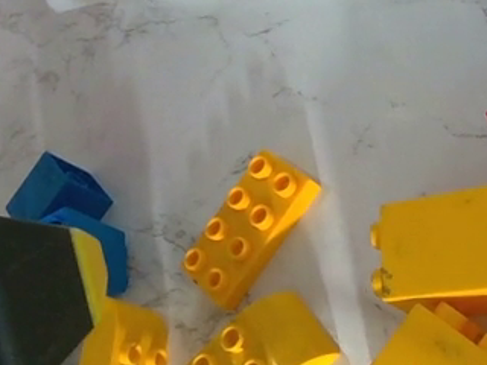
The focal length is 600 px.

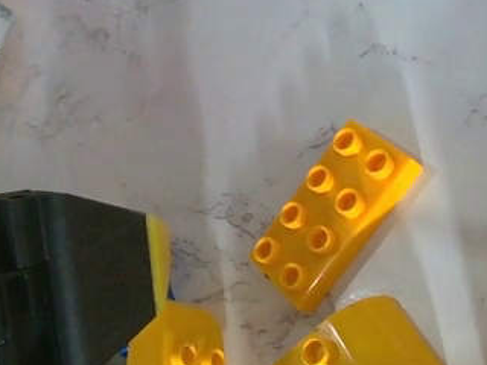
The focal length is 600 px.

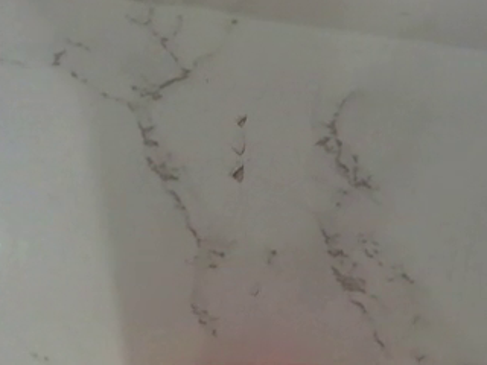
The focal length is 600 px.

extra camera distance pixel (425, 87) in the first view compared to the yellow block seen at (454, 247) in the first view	6 cm
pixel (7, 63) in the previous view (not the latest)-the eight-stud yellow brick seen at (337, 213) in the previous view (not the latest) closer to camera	The eight-stud yellow brick seen at (337, 213) in the previous view (not the latest)
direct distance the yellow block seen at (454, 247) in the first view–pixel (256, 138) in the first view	12 cm
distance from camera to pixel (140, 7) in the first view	37 cm
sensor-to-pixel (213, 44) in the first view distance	32 cm
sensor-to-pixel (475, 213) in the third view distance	11 cm
